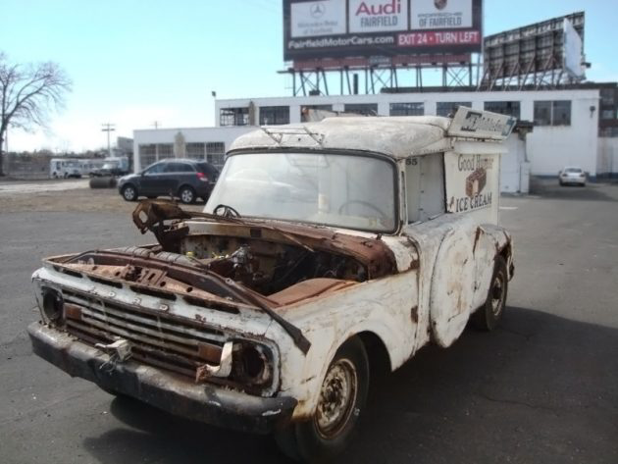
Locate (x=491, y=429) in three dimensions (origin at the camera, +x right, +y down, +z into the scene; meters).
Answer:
(1.22, 1.31, 3.90)

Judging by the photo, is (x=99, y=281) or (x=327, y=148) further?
(x=327, y=148)

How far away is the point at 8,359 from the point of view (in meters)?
5.02

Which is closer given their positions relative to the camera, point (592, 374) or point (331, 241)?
point (331, 241)

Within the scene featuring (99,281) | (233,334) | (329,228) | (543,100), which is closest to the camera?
(233,334)

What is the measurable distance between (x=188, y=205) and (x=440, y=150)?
17.6 m

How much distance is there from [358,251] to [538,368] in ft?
8.11

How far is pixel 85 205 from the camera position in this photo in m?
22.2

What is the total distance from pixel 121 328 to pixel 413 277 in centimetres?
192

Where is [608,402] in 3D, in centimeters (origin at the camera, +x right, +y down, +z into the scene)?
(224, 127, 437)

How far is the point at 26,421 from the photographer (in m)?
3.88

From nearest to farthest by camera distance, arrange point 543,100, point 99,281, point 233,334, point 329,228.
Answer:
point 233,334
point 99,281
point 329,228
point 543,100

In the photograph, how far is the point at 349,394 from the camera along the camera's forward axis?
3.52 metres

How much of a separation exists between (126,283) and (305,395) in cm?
121

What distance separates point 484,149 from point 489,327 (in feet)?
6.07

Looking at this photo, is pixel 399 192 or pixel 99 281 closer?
pixel 99 281

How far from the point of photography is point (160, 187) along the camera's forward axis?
917 inches

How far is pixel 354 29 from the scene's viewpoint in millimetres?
48500

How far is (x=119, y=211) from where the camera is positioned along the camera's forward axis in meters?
19.8

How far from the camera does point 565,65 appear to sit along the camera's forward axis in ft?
160

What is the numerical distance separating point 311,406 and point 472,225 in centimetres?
264

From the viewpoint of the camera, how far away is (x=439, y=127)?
5.01 metres

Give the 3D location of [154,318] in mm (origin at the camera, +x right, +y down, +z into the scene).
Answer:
(-847, 473, 3213)
